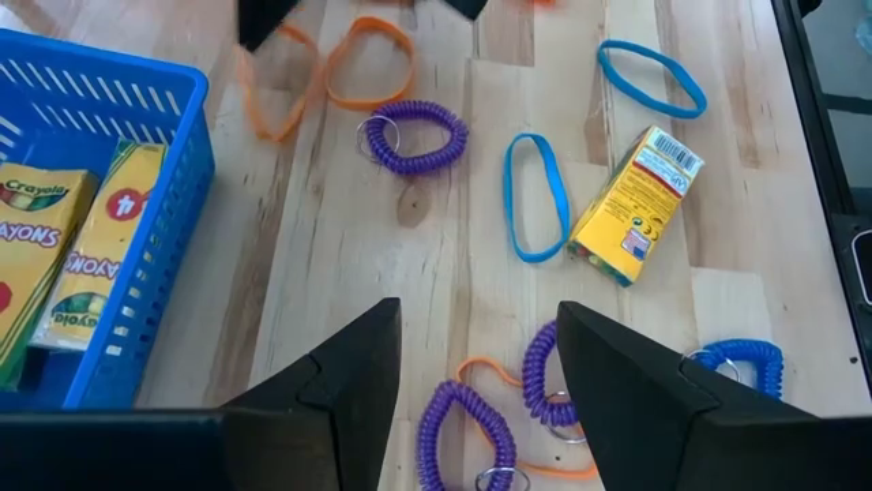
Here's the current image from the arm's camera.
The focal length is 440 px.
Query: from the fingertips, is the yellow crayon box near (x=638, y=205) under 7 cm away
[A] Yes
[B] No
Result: B
